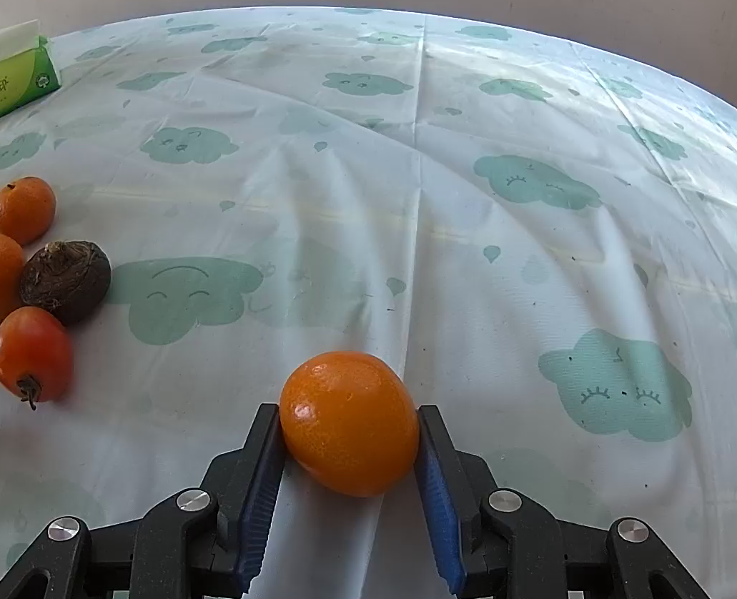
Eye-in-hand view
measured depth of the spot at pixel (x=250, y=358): 14.3 cm.
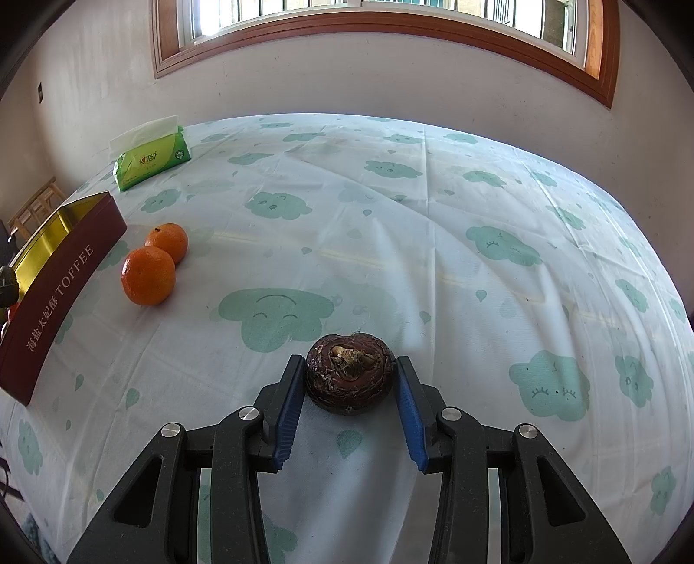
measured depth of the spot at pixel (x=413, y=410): 8.0 cm.
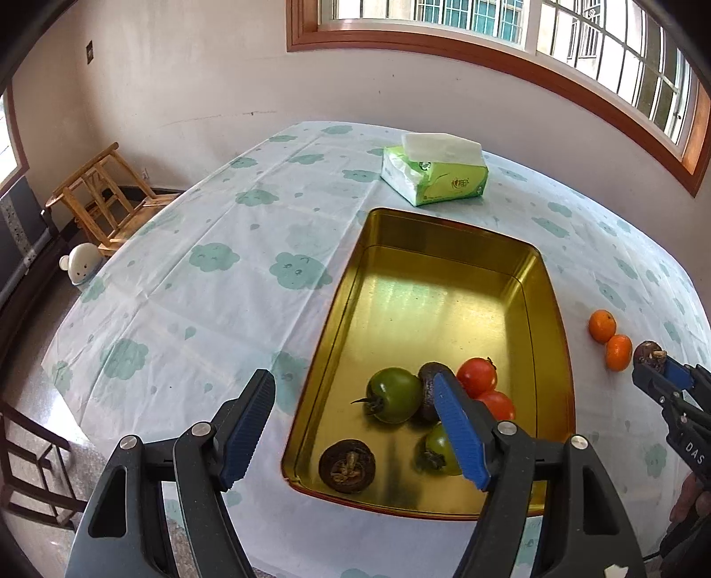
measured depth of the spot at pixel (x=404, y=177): 32.6 cm.
